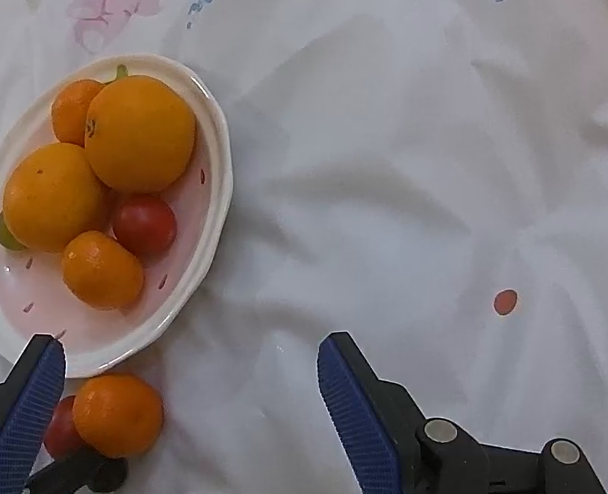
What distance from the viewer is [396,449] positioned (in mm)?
78

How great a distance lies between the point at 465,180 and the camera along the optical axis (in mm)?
177

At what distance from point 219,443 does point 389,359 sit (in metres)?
0.085

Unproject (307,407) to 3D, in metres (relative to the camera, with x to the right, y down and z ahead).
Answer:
(0.003, 0.064, 0.178)

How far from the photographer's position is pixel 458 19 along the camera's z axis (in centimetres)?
18.9

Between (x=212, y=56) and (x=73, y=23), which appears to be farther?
(x=73, y=23)

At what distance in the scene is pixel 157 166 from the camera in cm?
21.4

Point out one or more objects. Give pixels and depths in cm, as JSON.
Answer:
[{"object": "red tomato", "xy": [144, 222], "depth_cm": 21.7}]

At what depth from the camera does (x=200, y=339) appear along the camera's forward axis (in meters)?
0.210

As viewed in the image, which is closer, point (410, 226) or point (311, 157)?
point (410, 226)

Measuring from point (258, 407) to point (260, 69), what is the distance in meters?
0.163

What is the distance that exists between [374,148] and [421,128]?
22 mm

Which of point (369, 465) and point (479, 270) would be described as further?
point (479, 270)

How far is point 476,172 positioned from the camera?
0.176 meters

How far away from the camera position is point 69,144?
8.86 inches

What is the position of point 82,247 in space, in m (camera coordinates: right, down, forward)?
(-0.106, 0.001, 0.204)

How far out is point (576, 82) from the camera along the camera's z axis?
0.531ft

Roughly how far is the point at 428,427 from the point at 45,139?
0.296 meters
